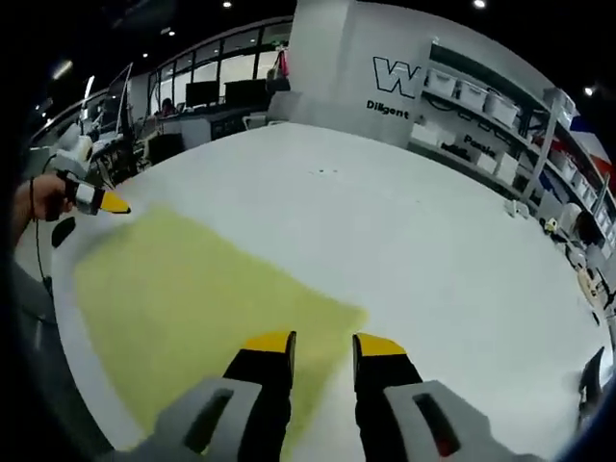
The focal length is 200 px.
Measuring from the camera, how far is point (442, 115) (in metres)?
1.759

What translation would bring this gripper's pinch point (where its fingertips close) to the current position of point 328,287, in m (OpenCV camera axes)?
(-0.002, -0.006, 0.082)

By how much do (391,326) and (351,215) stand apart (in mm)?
190

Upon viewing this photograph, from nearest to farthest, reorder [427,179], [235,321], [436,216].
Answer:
[235,321]
[436,216]
[427,179]

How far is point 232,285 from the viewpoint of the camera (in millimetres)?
191

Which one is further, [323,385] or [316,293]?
[316,293]

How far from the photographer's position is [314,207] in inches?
12.78

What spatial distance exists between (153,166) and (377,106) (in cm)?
247.5

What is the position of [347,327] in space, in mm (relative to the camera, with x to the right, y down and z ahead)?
(26, 81, 175)

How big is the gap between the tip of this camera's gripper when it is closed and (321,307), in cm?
6.3

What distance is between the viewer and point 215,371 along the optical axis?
0.407 feet

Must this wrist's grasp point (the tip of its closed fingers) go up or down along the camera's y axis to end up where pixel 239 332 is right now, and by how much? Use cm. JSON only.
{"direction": "down", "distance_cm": 2.5}

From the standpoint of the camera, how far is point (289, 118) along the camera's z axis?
73.88 inches

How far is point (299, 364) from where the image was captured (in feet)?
0.469

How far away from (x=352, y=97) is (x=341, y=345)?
2691 millimetres

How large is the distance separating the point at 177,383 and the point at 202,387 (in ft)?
0.381

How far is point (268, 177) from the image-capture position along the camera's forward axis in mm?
392

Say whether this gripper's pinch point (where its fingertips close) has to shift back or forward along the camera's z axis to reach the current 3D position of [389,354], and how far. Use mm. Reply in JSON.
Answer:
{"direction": "back", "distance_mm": 48}

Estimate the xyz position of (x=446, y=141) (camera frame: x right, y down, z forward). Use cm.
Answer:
(134.5, -106.1, 167.0)

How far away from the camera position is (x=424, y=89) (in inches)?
50.06

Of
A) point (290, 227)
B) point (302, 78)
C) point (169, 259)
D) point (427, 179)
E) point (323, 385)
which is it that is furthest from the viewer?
point (302, 78)

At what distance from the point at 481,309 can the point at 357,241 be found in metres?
0.206

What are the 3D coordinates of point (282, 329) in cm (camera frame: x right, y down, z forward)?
(-3.3, 7.9, 16.5)

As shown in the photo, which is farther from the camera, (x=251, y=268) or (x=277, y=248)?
(x=277, y=248)

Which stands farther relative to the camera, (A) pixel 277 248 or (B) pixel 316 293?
(A) pixel 277 248

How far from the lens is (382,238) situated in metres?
0.286

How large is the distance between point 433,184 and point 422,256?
1.227ft
